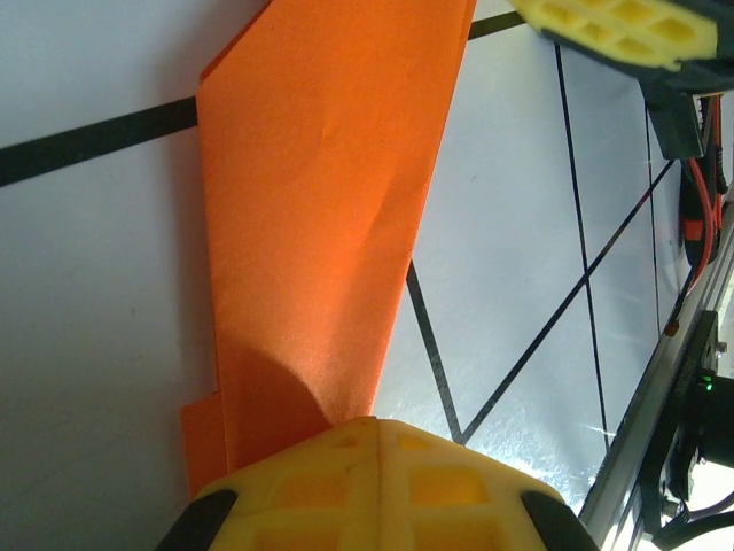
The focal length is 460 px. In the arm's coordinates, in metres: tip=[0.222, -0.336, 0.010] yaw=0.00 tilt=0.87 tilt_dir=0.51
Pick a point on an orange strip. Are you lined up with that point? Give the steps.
Orange strip: pixel (325, 106)
Where the gripper would land if lowered vertically: (354, 436)
Offset right in the image ≈ -0.009 m
Offset up in the image ≈ 0.066 m
Image right, in the arm's axes = (cos(yaw), sin(yaw)) = (cos(0.00), sin(0.00)) = (1.000, 0.000)
Image up, in the arm's axes = (-sin(yaw), cos(yaw)) = (0.000, 1.000)
Move = offset right × image right + offset up × image up = -0.009 × (1.000, 0.000) + 0.066 × (0.000, 1.000) = (-0.009, 0.066) m
Goal = tip + move = (0.222, -0.336) + (-0.009, 0.066) = (0.213, -0.270) m
Distance to move = √((-0.009)² + 0.066²) = 0.067 m
Lined up (within 0.02 m)? 0.067 ≥ 0.02, so no
